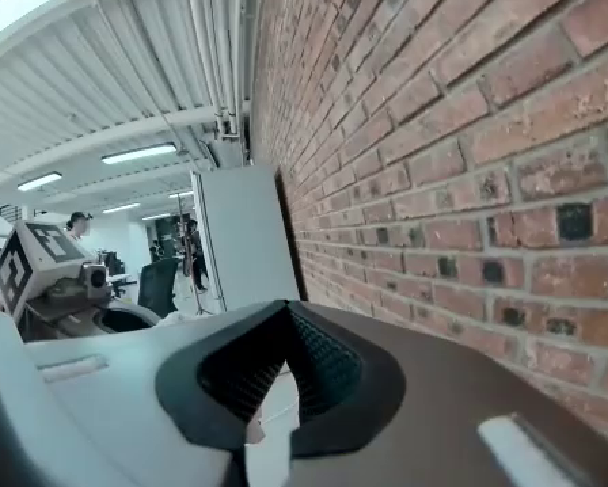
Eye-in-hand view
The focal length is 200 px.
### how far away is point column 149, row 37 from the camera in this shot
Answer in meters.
0.956 m

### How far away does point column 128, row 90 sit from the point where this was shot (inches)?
57.5 in

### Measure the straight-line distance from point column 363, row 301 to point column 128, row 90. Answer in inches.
118.7 in

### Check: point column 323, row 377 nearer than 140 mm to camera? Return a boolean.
true

